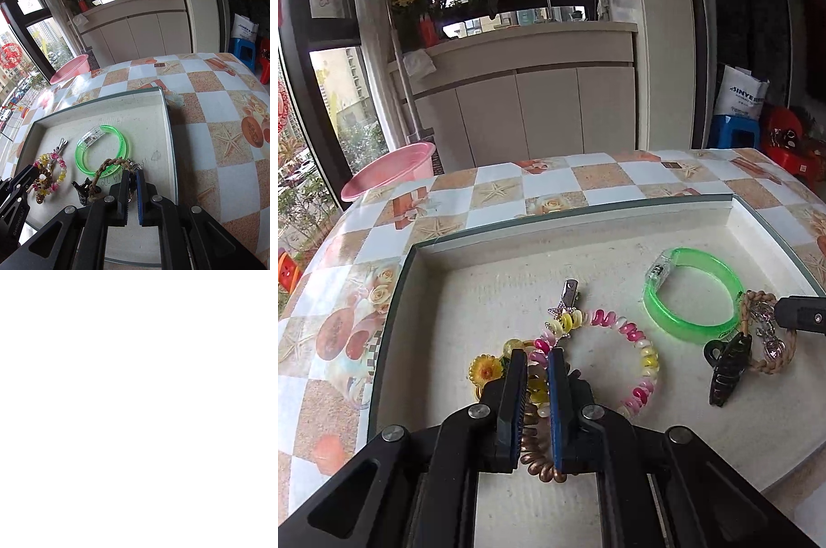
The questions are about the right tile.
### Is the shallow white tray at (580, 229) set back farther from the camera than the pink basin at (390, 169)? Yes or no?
No.

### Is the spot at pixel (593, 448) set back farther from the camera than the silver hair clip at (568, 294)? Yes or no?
No.

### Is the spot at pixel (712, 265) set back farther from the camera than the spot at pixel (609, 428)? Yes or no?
Yes.

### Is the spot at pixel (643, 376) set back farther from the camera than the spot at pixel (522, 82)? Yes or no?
No.

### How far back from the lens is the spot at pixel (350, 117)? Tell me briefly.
I'd say 88.2 cm.

